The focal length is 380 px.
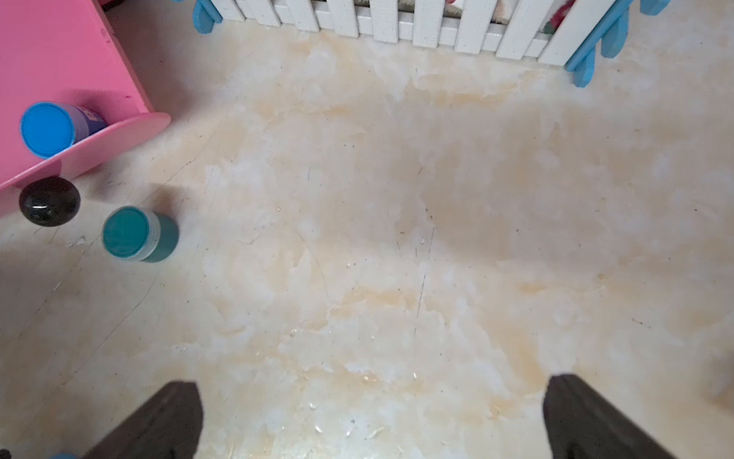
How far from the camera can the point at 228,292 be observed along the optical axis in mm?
271

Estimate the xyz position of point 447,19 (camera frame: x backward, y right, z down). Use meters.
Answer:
(-0.258, 0.057, -0.140)

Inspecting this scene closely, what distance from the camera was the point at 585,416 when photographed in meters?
0.086

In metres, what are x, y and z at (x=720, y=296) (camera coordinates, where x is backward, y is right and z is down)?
(-0.249, 0.229, 0.039)

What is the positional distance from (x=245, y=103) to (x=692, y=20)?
34.6 centimetres

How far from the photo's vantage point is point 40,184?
23.5 cm

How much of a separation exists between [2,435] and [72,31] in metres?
0.261

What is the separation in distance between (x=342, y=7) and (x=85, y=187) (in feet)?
0.765

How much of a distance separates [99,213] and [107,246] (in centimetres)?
5.8

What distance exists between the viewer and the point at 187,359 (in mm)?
267

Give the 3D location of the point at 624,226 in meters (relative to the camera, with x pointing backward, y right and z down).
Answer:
(-0.258, 0.175, -0.003)

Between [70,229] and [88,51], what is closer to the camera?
[88,51]

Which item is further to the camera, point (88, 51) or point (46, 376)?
point (46, 376)

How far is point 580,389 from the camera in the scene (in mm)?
90

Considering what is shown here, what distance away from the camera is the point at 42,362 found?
27.4cm

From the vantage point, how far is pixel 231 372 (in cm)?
26.4

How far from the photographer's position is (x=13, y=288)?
0.924ft

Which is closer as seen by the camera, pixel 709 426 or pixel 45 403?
pixel 709 426

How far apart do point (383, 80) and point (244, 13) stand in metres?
0.124

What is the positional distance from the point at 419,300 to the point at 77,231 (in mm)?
258

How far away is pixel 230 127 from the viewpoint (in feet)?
0.939
